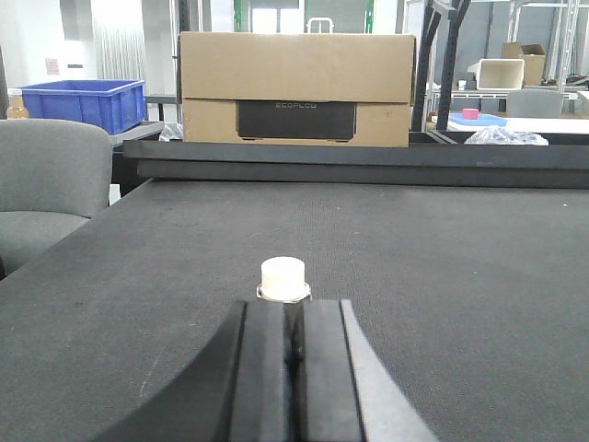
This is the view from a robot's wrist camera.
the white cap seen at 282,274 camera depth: 13 in
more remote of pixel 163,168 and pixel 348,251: pixel 163,168
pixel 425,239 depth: 25 in
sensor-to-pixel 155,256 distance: 22 in
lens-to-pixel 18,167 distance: 44 in
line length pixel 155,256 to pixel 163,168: 15 in
